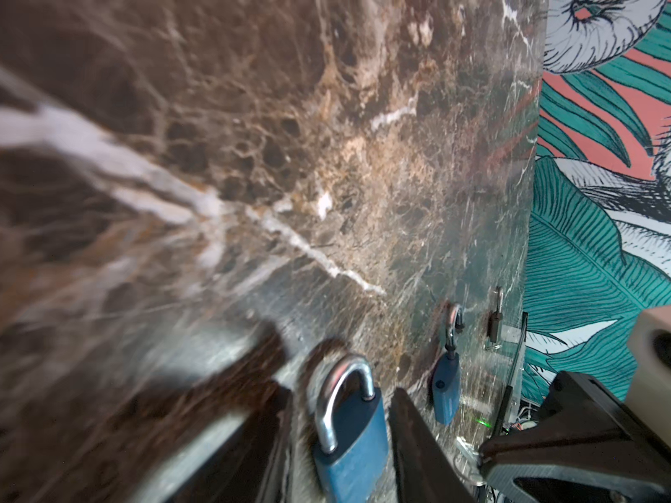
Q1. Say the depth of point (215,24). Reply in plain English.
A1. The depth is 0.066 m.

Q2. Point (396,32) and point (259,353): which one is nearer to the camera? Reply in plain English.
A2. Point (259,353) is closest.

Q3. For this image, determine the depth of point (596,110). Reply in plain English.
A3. Depth: 0.471 m.

